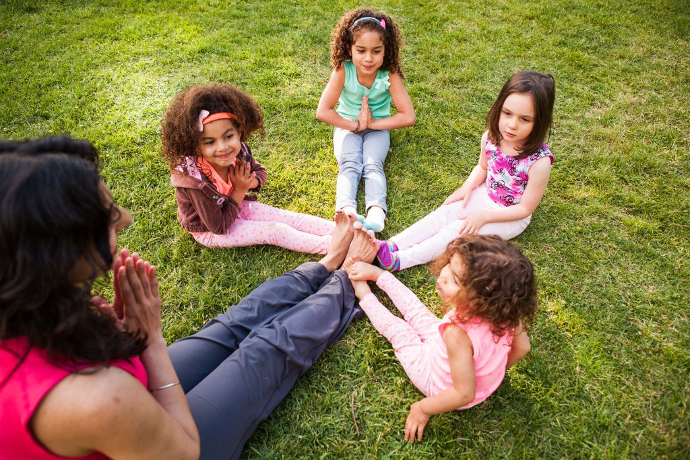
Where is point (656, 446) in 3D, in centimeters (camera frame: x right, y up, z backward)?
(156, -109, -210)

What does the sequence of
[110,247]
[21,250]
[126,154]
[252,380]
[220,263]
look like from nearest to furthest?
[21,250], [110,247], [252,380], [220,263], [126,154]

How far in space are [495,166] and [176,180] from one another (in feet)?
7.14

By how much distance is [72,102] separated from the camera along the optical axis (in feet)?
13.7

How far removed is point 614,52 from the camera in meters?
4.81

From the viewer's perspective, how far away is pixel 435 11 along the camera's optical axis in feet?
18.0

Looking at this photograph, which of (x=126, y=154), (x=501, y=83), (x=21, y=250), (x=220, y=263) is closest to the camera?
(x=21, y=250)

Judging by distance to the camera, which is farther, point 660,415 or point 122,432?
point 660,415

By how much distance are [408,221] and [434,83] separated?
1979mm

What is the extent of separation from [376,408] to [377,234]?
131 centimetres

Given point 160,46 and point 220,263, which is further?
point 160,46

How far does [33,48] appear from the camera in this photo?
4832 millimetres

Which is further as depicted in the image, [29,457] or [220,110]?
[220,110]

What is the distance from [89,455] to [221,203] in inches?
65.4

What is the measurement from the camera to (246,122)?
9.57 ft

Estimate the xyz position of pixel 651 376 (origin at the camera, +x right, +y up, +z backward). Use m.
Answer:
(1.73, -0.83, -2.35)

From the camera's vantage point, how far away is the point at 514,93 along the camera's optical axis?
8.80 feet

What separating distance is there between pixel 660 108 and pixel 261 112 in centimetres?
388

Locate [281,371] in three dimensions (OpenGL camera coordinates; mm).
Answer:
(-319, -709, -2094)

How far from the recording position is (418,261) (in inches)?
114

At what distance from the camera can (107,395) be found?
1185 mm

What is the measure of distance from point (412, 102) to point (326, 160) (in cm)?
123

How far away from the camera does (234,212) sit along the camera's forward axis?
2818mm
